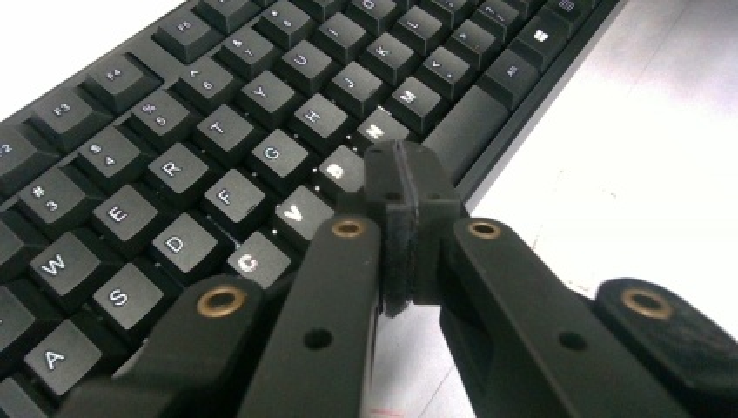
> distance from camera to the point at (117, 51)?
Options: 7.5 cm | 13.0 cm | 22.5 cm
13.0 cm
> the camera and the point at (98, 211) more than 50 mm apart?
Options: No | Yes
Yes
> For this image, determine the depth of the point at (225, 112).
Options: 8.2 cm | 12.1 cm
12.1 cm
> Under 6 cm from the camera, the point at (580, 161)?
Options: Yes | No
No
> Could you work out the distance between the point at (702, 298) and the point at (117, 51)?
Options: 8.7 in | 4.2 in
8.7 in
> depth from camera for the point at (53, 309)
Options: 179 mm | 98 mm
98 mm
